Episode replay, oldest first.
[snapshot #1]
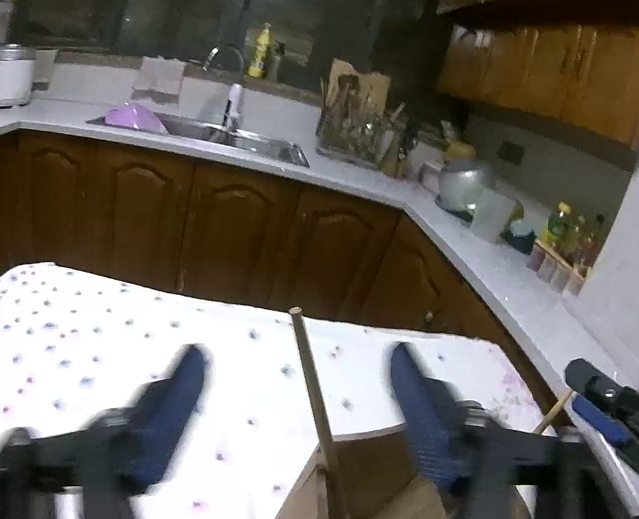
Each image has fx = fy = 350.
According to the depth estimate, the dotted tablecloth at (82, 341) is 32 centimetres from the camera.
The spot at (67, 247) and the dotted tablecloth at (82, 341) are 104 centimetres apart.
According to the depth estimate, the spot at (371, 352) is 47 centimetres from the camera.
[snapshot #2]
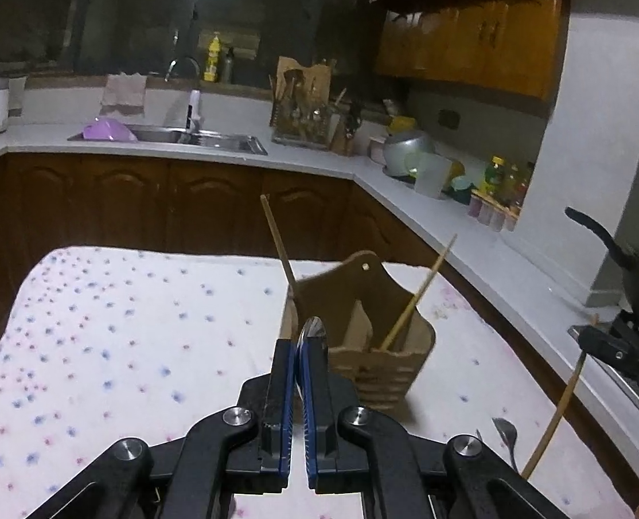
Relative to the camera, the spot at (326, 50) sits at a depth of 173 centimetres.
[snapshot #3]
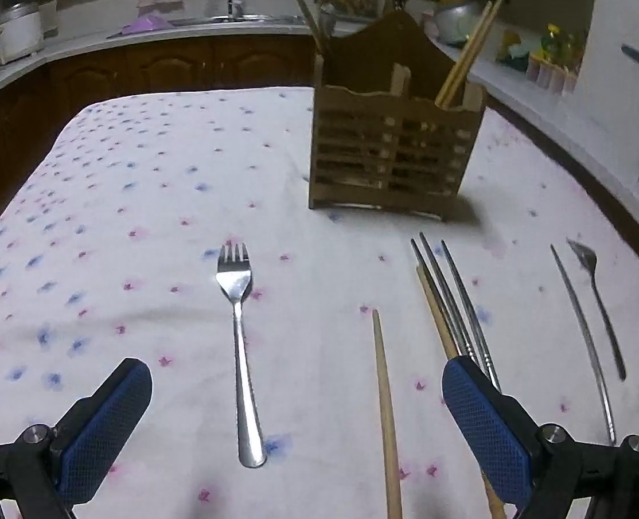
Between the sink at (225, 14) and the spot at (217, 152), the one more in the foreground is the spot at (217, 152).
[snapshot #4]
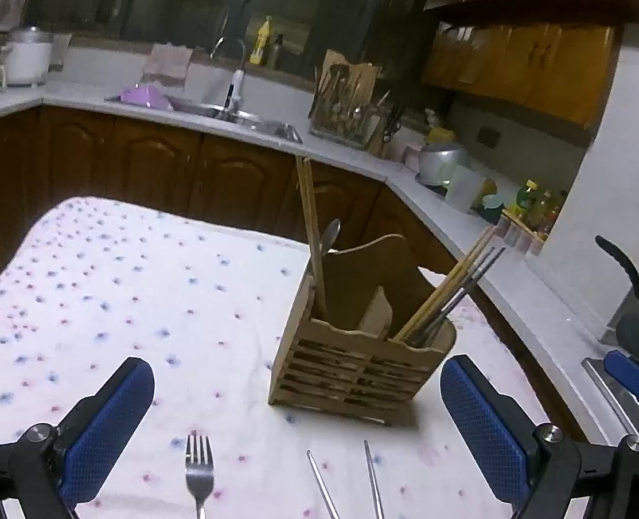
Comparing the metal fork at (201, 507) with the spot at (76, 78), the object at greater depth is the spot at (76, 78).
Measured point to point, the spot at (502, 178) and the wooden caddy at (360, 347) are 146 centimetres apart.
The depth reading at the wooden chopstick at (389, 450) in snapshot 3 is 17 centimetres.
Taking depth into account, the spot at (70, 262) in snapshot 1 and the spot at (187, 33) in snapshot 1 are 120 centimetres apart.
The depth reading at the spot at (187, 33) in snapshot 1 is 139 centimetres.
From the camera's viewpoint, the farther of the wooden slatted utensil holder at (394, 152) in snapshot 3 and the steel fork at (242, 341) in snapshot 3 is the wooden slatted utensil holder.
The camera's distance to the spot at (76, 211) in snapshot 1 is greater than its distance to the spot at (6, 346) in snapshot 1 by 77 centimetres.
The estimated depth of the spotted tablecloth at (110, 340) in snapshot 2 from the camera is 38 centimetres.
